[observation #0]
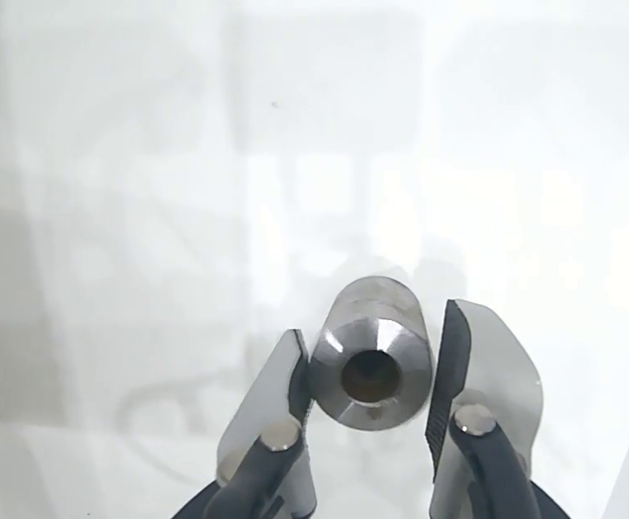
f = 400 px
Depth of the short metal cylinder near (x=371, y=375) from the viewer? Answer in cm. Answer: 10.8 cm
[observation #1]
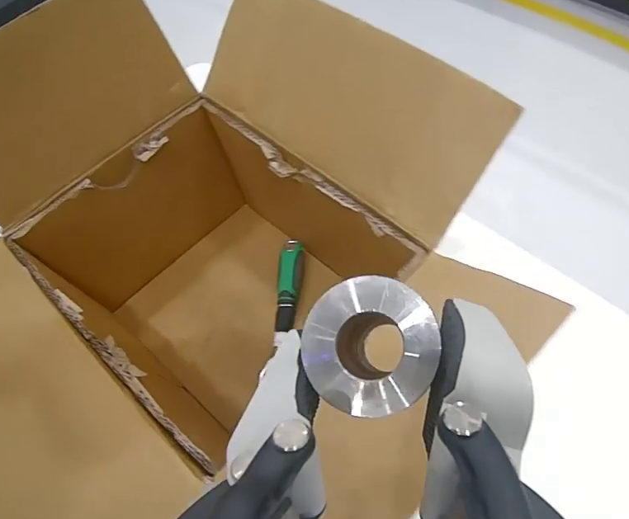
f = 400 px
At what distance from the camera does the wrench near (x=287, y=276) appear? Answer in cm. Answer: 47.9 cm
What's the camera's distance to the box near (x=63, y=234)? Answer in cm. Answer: 44.0 cm
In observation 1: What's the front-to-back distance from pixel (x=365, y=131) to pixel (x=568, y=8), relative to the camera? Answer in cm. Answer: 146.2 cm
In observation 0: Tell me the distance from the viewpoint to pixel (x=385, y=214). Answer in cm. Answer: 15.3 cm
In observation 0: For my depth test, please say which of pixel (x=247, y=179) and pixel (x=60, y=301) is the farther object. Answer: pixel (x=60, y=301)
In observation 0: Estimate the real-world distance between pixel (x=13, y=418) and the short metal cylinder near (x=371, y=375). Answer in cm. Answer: 20.8 cm
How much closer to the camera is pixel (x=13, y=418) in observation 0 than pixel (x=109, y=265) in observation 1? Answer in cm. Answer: 27.0 cm
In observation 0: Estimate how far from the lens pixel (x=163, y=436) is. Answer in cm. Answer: 20.2 cm
